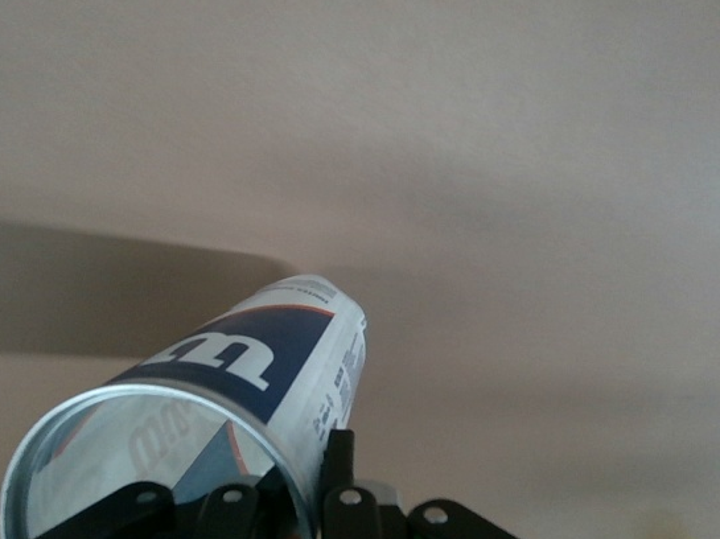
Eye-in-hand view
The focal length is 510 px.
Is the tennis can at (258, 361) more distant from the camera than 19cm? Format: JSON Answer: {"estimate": false}
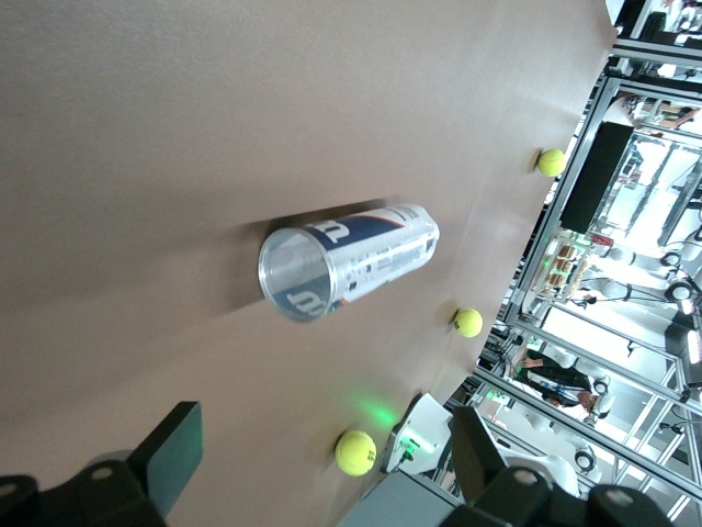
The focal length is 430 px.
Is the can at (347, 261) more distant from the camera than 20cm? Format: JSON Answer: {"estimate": true}
